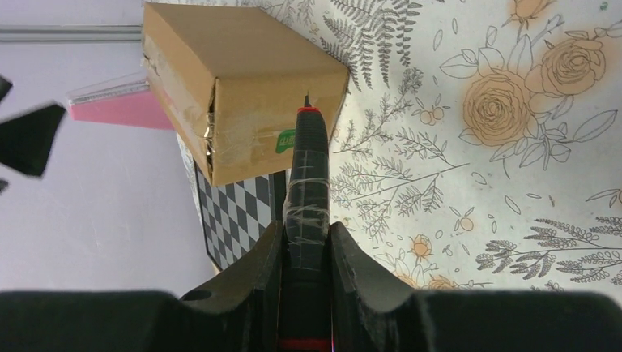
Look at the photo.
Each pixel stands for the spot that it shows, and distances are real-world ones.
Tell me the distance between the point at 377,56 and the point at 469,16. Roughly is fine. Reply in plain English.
The point at 469,16 lies at a distance from the point at 377,56 of about 0.08 metres.
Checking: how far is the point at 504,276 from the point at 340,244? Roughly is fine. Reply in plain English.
The vector from the point at 504,276 to the point at 340,244 has a length of 0.16 metres.
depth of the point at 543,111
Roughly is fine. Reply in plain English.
Seen from the camera, the point at 543,111 lies at a depth of 0.18 metres.
